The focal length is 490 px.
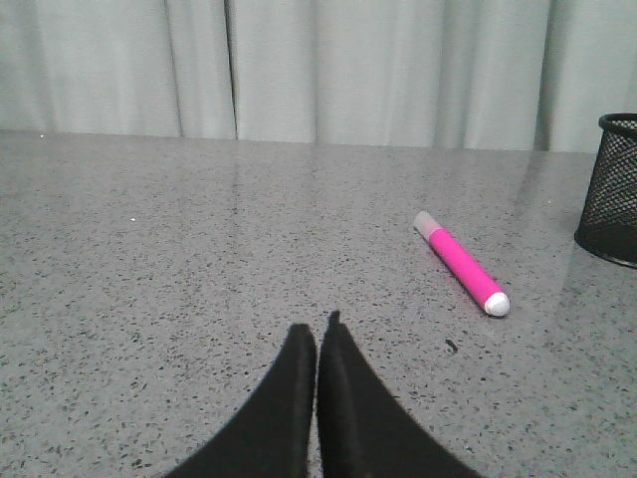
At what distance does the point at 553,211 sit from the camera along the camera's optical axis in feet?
1.504

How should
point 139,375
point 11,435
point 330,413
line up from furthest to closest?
1. point 139,375
2. point 11,435
3. point 330,413

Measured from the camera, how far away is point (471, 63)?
0.633 m

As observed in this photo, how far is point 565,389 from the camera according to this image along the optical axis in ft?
0.782

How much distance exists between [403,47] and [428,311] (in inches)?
15.98

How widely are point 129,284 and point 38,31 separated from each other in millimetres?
457

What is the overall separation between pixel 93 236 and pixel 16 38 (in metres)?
0.382

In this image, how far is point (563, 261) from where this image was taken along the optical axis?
364mm

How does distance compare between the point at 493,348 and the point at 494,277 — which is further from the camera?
the point at 494,277

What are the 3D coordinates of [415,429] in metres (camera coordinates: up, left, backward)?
(-0.031, -0.014, -0.072)

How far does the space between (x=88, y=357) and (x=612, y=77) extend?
0.662 metres

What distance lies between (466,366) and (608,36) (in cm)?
54.3

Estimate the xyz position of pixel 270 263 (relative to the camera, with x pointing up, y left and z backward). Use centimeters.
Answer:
(-3.1, 3.4, -34.4)

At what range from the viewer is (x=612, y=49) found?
611 mm

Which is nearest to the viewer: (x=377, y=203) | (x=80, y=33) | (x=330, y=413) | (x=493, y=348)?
(x=330, y=413)

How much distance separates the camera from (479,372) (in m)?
0.247

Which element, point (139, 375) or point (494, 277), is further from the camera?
point (494, 277)

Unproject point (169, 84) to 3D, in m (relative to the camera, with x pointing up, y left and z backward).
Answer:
(0.172, 0.191, -0.629)

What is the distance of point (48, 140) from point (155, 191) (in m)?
0.242

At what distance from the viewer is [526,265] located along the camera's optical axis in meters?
0.357

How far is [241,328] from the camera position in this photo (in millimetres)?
273

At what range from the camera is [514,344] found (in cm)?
26.9

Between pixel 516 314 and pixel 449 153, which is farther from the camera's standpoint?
pixel 449 153
